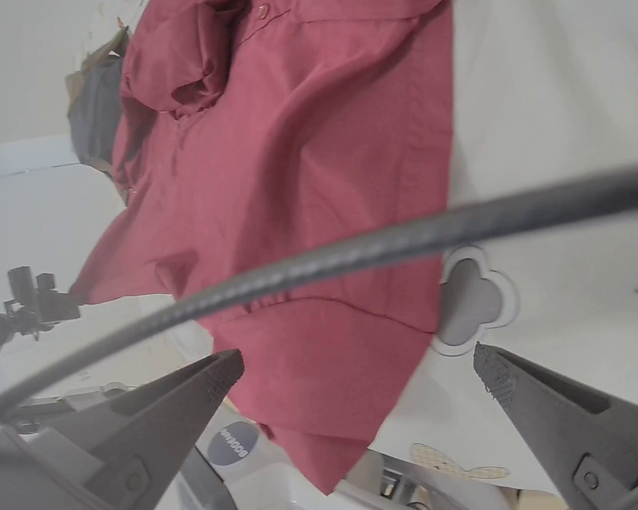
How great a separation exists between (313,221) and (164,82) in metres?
0.174

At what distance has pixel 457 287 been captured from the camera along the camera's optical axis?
4.02 inches

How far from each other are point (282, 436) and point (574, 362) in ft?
0.541

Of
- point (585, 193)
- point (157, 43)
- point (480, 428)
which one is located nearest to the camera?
point (585, 193)

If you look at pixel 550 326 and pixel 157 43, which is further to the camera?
pixel 157 43

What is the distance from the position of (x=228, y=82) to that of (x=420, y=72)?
15.7 cm

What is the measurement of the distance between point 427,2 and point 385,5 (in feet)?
0.060

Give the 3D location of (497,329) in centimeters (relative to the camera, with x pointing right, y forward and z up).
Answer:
(7.3, 9.2, -3.3)

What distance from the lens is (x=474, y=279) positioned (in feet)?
0.315

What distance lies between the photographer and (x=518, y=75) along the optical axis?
0.065m

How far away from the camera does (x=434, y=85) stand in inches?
3.42

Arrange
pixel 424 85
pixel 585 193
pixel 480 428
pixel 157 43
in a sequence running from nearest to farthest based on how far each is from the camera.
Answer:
pixel 585 193, pixel 424 85, pixel 480 428, pixel 157 43

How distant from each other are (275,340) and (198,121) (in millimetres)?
220

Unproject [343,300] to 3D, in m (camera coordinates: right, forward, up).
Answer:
(0.011, 0.121, -0.021)

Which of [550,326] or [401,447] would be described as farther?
[401,447]

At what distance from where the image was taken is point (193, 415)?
7.3 centimetres

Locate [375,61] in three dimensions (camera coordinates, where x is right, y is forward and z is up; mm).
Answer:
(23, 96, 86)

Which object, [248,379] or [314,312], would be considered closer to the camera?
[314,312]

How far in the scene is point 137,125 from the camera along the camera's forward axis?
333mm

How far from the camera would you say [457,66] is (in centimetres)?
7.9

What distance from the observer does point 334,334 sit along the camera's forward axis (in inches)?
4.86

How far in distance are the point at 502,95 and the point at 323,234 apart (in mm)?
100

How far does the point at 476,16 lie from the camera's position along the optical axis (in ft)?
0.214
